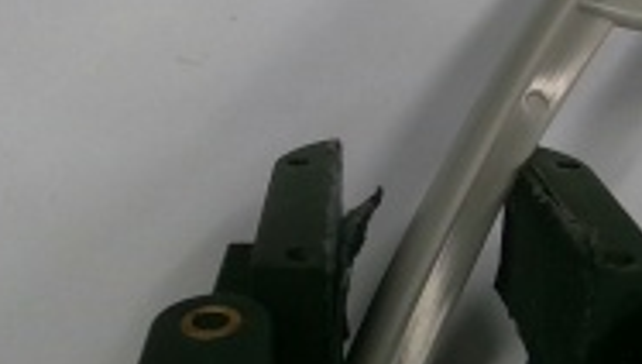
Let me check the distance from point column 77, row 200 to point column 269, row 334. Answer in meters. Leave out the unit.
0.080
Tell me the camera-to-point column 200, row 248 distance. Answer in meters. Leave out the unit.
0.129
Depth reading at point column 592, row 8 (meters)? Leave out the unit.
0.098
